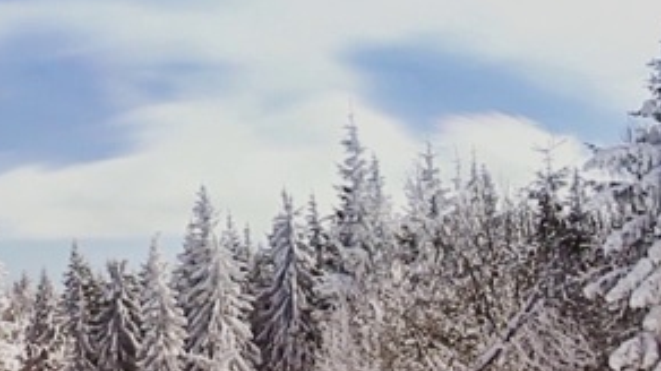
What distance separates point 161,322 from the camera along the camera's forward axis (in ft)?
168

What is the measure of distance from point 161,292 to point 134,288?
305 inches

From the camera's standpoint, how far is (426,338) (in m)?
23.0

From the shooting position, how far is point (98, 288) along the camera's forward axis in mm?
58566

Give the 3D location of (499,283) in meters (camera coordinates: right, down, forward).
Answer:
(3.44, 2.03, 22.70)

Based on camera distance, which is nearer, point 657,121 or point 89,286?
point 657,121

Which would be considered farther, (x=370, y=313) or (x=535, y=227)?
(x=370, y=313)

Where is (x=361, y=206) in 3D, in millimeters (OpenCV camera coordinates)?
(1445, 1050, 53026)

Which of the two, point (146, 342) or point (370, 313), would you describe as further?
point (146, 342)

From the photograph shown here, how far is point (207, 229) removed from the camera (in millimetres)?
54417

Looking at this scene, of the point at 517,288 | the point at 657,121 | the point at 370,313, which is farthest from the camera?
the point at 370,313

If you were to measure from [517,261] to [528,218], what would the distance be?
1.49m

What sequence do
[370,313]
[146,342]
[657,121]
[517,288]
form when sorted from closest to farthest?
[657,121]
[517,288]
[370,313]
[146,342]

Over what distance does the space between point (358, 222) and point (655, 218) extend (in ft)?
116

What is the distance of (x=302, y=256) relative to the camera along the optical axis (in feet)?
192

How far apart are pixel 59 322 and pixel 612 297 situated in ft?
150

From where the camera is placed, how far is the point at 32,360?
57.2 metres

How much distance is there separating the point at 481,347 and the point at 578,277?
2.68 m

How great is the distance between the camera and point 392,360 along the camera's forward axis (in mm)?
25110

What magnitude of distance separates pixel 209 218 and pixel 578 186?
112ft

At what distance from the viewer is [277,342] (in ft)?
191

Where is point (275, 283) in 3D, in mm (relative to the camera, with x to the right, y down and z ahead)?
(-3059, 5403, 59522)

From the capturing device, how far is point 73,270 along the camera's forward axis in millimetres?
57854
